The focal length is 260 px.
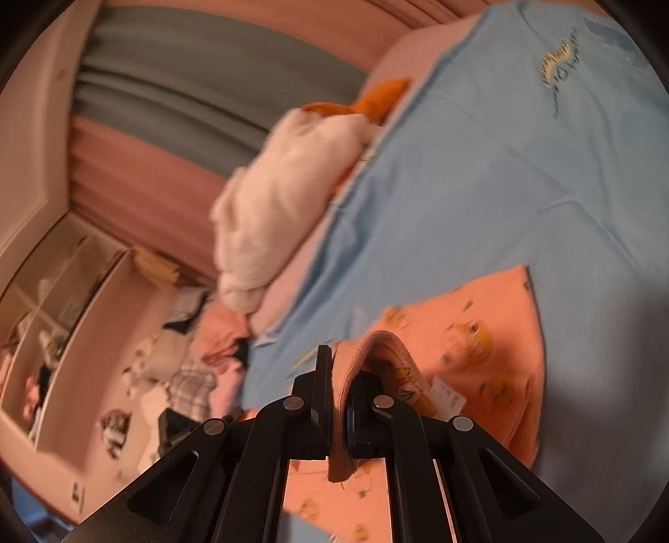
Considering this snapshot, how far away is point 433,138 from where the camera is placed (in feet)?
0.84

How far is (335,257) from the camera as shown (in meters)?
0.40

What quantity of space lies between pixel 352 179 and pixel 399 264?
0.490 ft

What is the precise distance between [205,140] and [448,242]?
1.27m

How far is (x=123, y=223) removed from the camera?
52.29 inches

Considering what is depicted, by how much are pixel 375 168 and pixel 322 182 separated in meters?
0.13

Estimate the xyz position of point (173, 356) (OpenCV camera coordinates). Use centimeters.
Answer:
(-91.3, 39.4, 123.4)

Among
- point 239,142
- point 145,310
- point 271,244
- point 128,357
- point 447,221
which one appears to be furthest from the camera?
point 145,310

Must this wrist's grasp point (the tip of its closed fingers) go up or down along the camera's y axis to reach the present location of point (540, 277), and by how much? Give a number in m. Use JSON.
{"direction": "up", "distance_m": 0.043}

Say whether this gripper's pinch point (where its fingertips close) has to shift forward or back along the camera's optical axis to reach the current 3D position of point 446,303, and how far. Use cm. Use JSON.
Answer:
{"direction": "forward", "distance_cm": 7.3}

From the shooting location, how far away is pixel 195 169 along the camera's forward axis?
3.592 ft

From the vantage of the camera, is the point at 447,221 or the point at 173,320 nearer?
the point at 447,221

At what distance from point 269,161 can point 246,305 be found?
0.40 meters

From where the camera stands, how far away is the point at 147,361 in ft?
4.12

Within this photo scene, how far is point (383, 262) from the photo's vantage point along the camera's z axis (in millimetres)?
329

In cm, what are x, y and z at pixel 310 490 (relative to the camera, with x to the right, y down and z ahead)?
(-2.9, 24.8, 24.2)

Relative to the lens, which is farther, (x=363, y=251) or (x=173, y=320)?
(x=173, y=320)

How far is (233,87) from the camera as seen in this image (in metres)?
0.80

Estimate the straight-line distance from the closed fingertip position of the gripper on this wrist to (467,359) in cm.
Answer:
9.8

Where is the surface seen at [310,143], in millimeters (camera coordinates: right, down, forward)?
(-40, -246, 390)

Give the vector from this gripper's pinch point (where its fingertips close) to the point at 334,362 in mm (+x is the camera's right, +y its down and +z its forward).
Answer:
(-1, -5, -25)

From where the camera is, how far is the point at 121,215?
1.28 m

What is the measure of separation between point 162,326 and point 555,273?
6.020 ft

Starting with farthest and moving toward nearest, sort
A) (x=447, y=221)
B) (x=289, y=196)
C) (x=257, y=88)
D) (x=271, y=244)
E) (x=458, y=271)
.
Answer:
1. (x=257, y=88)
2. (x=271, y=244)
3. (x=289, y=196)
4. (x=447, y=221)
5. (x=458, y=271)

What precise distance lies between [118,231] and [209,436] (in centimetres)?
206.8

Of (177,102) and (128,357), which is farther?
(128,357)

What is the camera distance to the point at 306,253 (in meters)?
0.47
